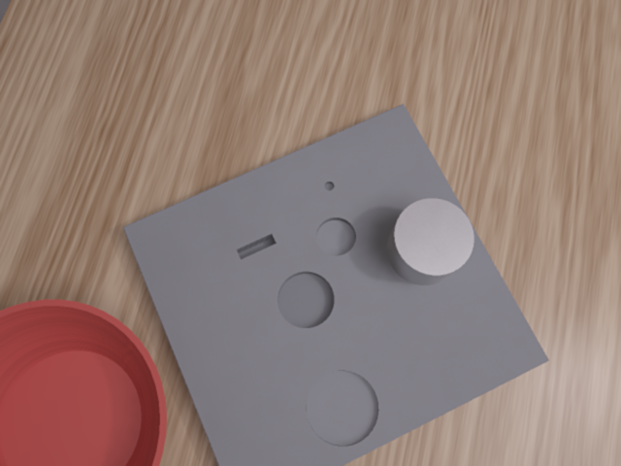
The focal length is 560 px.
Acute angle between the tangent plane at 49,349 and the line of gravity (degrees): 29°
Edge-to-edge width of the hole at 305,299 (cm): 3.1 cm
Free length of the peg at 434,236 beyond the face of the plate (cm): 3.1 cm
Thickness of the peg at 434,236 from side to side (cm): 4.0 cm
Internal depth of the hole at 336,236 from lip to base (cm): 0.6 cm
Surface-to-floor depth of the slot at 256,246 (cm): 1.0 cm
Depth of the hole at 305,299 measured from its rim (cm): 0.7 cm
